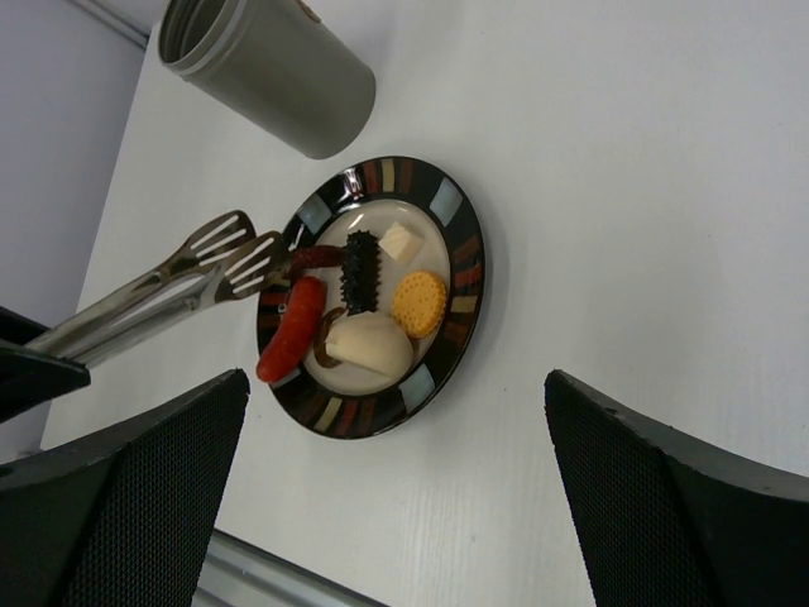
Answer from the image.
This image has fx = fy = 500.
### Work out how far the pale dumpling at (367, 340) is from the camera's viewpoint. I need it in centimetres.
about 32.0cm

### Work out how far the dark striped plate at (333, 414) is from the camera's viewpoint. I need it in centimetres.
about 37.4cm

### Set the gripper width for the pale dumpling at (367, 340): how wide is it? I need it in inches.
about 1.5in

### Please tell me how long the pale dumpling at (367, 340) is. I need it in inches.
about 2.2in

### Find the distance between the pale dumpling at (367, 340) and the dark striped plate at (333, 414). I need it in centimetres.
about 8.5cm

